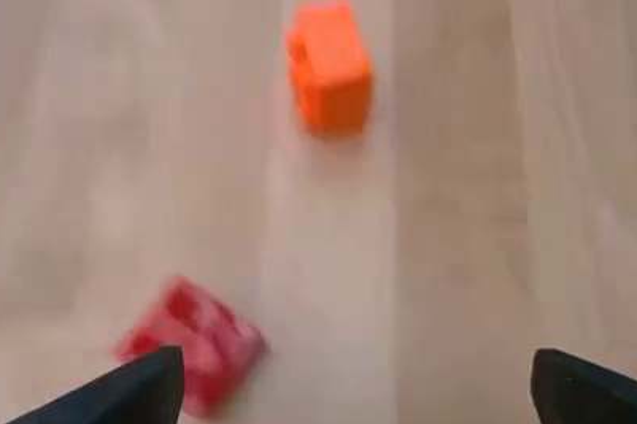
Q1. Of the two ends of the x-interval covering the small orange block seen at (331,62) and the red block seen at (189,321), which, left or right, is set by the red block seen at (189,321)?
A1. Left.

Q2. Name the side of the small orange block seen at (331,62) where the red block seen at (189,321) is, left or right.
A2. Left.

